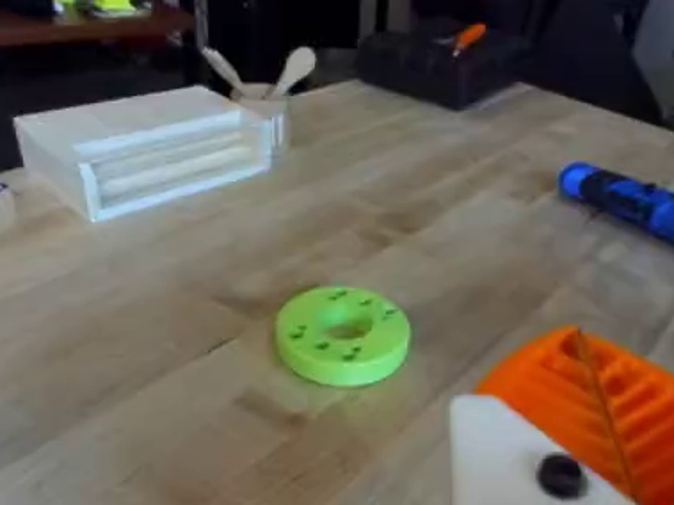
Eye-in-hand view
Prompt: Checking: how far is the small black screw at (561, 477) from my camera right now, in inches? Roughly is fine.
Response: about 4 inches

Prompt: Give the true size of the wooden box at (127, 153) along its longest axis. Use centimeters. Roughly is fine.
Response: about 21 centimeters

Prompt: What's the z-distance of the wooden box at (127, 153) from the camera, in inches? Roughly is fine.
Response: about 22 inches

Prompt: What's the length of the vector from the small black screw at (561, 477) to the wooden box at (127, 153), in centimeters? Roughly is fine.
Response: about 55 centimeters

